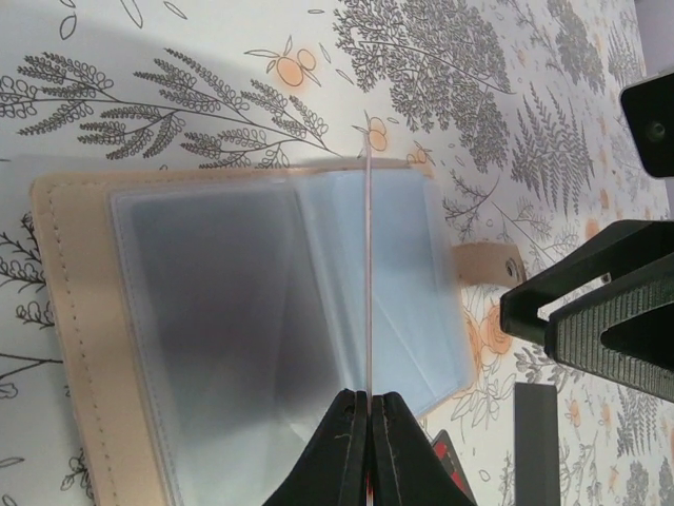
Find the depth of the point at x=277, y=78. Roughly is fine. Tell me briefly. 16 centimetres or so.
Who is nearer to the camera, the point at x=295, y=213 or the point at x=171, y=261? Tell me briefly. The point at x=171, y=261, it seems.
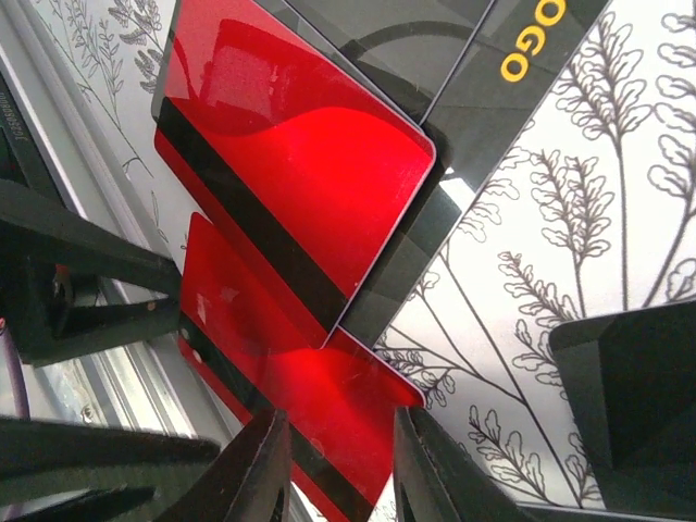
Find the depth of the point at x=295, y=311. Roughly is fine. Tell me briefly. 11 centimetres or so.
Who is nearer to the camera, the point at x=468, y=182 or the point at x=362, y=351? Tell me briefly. The point at x=468, y=182, it seems.
